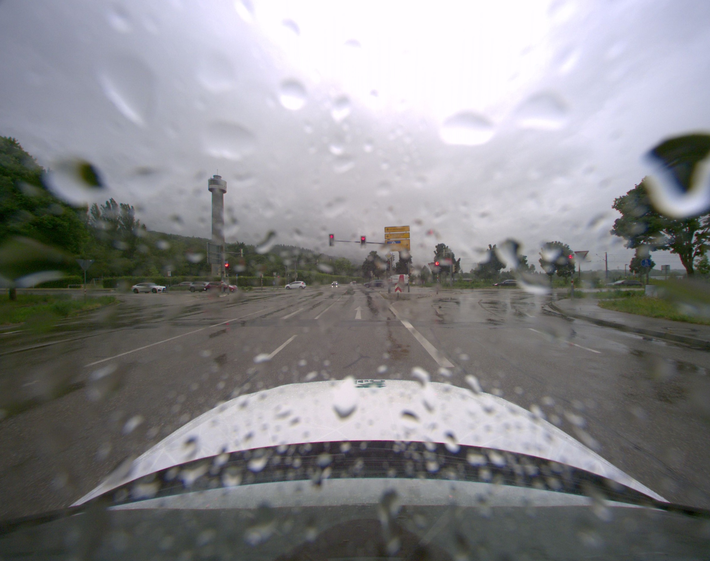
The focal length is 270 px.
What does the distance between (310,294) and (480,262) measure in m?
59.2

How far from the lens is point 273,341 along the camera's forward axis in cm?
644

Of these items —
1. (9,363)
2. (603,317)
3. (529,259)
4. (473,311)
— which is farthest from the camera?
(529,259)

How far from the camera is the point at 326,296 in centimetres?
2363

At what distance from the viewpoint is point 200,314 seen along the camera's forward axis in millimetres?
12321

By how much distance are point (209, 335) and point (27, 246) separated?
29741 millimetres

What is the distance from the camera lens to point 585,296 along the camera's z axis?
21753 mm

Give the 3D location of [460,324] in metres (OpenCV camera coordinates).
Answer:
(3.41, 1.51, 8.97)

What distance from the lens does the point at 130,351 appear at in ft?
19.0

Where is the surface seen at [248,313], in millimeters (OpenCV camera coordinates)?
(-5067, 1564, 12059)

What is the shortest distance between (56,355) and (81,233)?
2217 centimetres

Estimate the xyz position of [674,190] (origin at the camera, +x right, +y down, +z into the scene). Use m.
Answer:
(20.53, -5.69, 17.33)

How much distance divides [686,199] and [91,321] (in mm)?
38353

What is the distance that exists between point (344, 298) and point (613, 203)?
71.3ft

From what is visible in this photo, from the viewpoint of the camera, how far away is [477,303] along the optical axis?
16697mm

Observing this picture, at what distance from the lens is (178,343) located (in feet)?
21.3

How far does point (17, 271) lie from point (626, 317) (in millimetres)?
45449

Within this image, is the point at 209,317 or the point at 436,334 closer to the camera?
the point at 436,334

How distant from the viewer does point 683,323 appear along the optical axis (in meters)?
8.63

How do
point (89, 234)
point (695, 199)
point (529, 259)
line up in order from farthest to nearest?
1. point (529, 259)
2. point (89, 234)
3. point (695, 199)

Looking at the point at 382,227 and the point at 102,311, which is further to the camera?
the point at 382,227

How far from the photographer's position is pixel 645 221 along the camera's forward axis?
18.6 metres

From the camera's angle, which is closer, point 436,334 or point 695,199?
point 436,334
